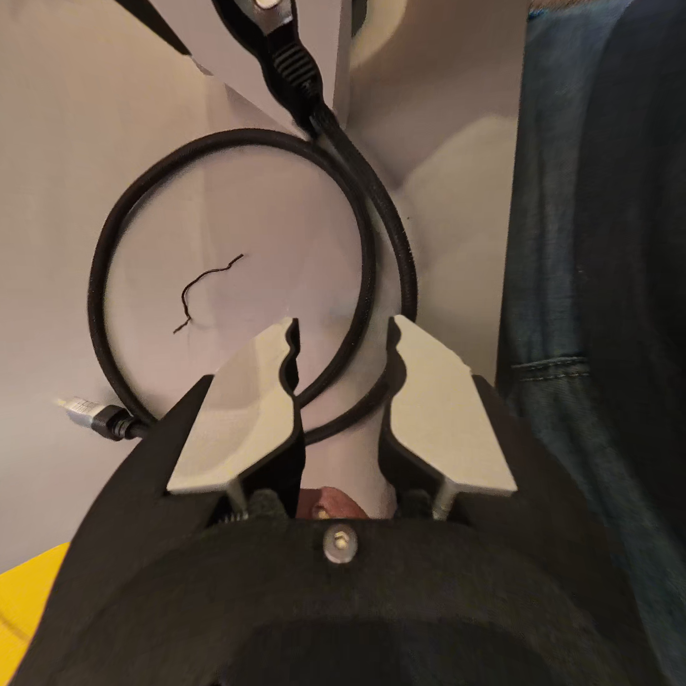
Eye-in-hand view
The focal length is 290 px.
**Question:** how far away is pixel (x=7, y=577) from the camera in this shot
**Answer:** 17.9 centimetres

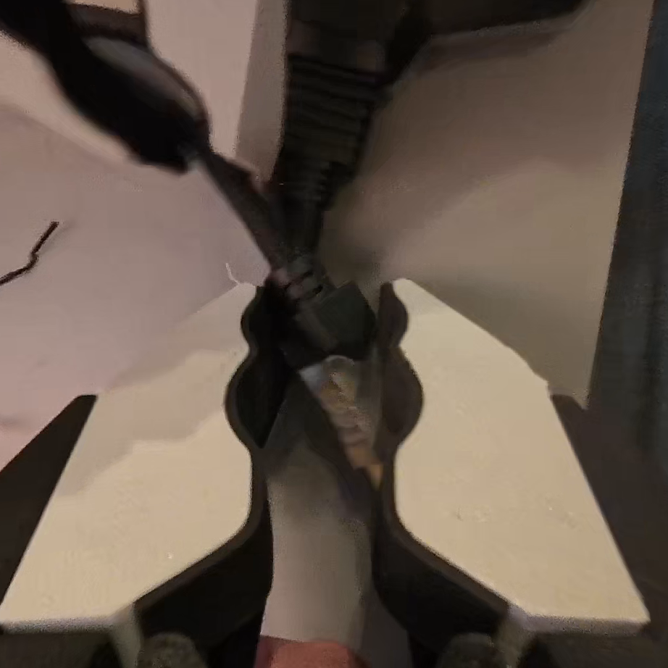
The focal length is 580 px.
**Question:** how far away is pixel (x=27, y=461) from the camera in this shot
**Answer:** 8.0 centimetres

